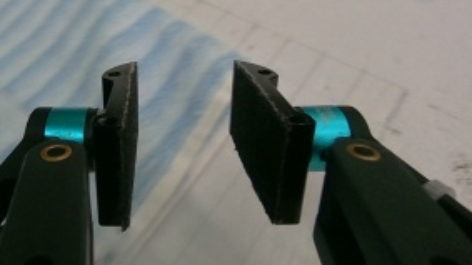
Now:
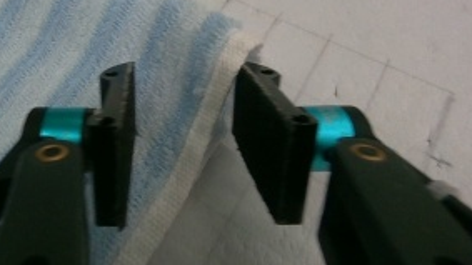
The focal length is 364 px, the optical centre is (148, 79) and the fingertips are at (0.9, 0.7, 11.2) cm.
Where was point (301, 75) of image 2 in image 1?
[299, 78]
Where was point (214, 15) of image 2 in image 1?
[241, 36]
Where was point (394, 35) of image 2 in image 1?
[370, 52]
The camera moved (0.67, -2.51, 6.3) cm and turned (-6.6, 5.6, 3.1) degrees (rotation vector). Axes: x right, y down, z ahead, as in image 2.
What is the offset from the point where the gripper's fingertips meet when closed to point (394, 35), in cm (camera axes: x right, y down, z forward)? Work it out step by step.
Same point in image 1: (370, 52)
Lens distortion: small
Corrected for the turn = (370, 52) rotated by (6.6, -5.6, -3.1) degrees = (324, 1)
Shift in x = 324 - 394 = -70 px
Pixels from centre = 324 - 148 = 176 px
Depth = (focal length × move right - pixels from centre × move ahead) / shift = (364 × 0.67 - 176 × 6.3) / (-70) = (243.88 - 1108.8) / (-70) = -864.92 / (-70) = 12.4 cm
Right of the camera = (x - centre x) × depth / focal length = (394 - 148) × 12.4 / 364 = 8.4 cm
Down from the camera = (y - centre y) × depth / focal length = (35 - 79) × 12.4 / 364 = -1.5 cm
From the fingertips = (right, down, depth) - fingertips = (8.4, -1.5, 12.4) - (0.9, 0.7, 11.2) = (7.5, -2.2, 1.2) cm
Is that point where the fingertips would close? no
